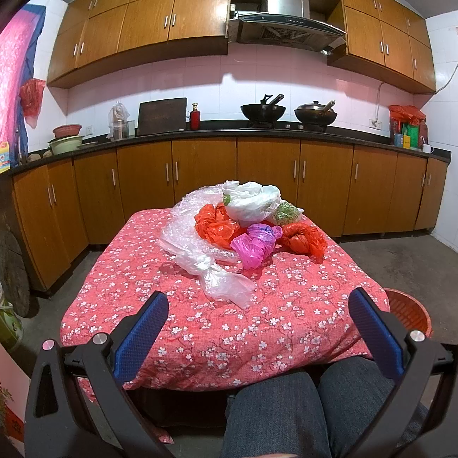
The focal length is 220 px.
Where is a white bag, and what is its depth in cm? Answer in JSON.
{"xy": [252, 202], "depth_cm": 40.2}
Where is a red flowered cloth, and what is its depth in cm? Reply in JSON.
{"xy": [209, 344], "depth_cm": 23.9}
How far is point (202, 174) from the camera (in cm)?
119.7
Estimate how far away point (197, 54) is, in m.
1.283
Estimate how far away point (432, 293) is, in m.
0.947
